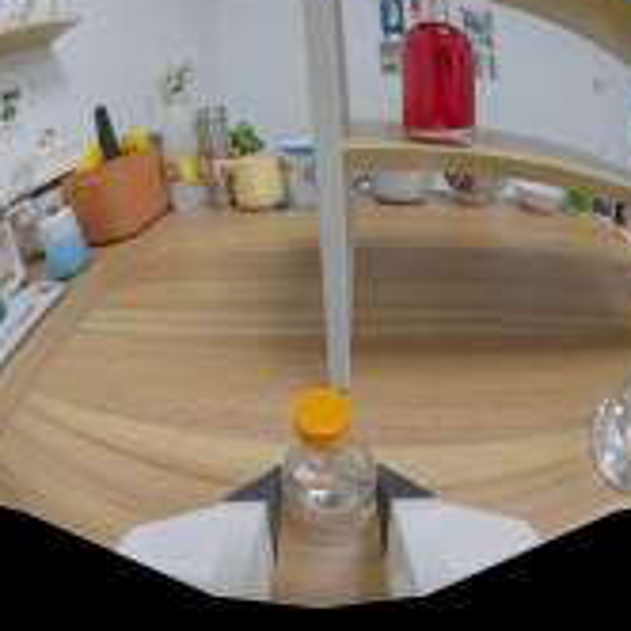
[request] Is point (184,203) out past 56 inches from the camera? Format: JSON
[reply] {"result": false}
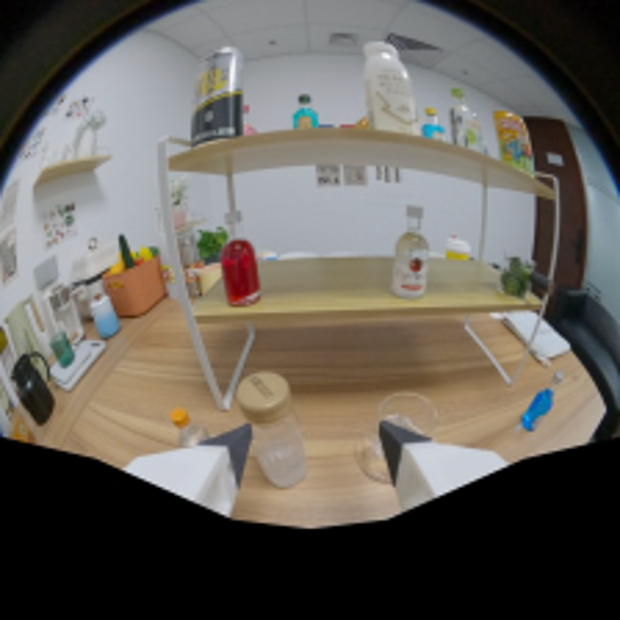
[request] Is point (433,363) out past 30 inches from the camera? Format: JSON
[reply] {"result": false}
